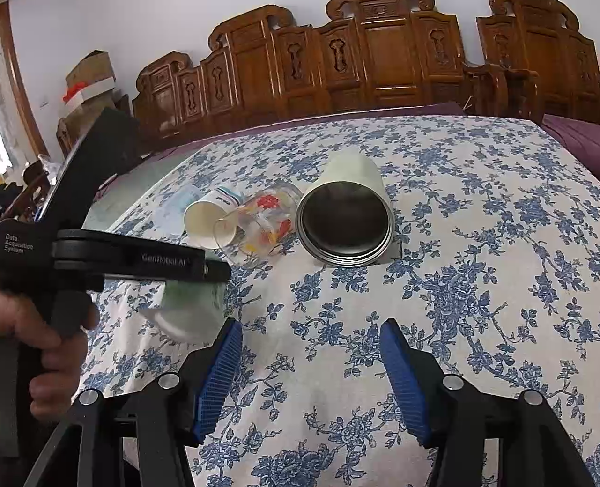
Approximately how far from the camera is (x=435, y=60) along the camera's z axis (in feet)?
3.312

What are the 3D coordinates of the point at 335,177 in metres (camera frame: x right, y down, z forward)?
(0.030, -0.057, 0.243)

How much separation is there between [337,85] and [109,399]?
1446 millimetres

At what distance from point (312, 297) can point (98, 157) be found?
0.208 metres

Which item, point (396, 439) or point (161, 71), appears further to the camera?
point (161, 71)

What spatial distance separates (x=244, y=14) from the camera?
1172 millimetres

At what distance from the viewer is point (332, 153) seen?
538 millimetres

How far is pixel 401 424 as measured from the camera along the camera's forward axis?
0.151 metres

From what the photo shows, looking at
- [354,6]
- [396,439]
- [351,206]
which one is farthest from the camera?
[354,6]

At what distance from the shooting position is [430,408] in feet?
0.216

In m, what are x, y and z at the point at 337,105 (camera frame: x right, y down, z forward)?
(0.176, -0.672, 1.278)

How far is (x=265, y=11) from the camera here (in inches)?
44.68

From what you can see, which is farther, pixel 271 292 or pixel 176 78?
pixel 176 78

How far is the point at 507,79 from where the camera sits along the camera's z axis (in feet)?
2.053

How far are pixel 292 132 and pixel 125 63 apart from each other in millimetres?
1876

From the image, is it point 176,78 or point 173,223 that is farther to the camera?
point 176,78

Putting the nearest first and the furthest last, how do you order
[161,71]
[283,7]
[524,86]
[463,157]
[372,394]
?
[372,394] → [463,157] → [524,86] → [283,7] → [161,71]

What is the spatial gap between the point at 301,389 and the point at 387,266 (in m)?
0.141

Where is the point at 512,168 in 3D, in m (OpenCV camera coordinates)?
(0.338, -0.125, 0.359)

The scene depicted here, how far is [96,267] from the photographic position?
10.8 cm

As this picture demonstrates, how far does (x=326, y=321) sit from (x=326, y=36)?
1.408 metres

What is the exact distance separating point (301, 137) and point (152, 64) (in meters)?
1.612

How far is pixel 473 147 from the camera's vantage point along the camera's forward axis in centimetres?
44.0
